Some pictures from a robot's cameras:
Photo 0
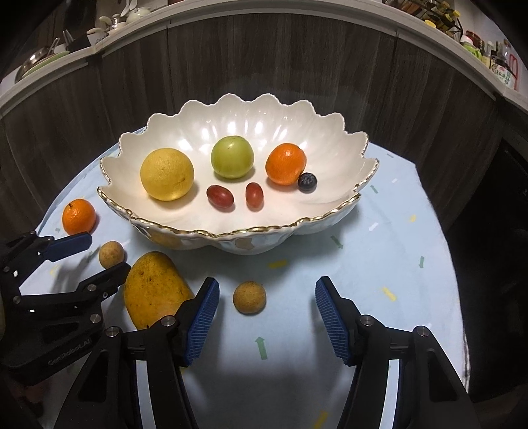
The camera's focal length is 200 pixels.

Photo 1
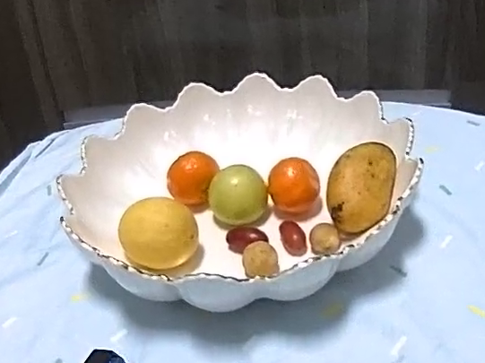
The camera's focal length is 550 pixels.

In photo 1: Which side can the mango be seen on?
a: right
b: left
a
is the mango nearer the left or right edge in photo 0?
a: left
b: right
a
